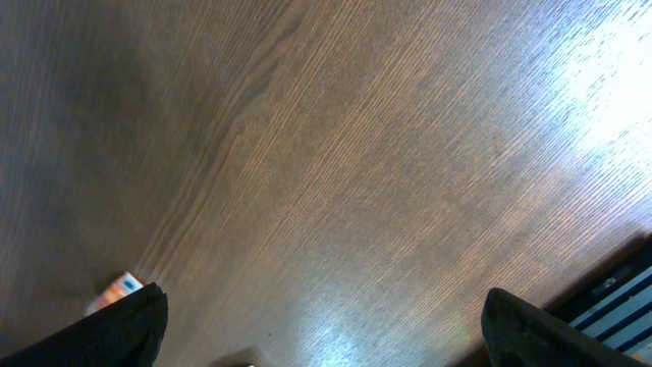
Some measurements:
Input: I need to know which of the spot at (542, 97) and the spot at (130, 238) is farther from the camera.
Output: spot at (130, 238)
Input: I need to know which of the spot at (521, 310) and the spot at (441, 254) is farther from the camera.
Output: spot at (441, 254)
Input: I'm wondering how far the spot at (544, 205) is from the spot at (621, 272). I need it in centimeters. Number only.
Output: 8.2
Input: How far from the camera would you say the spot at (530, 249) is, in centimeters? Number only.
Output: 27.8
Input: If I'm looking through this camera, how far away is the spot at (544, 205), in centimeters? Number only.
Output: 26.3
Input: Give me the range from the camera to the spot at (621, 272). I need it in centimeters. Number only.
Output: 26.2
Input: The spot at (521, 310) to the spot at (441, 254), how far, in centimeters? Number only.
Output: 22.6
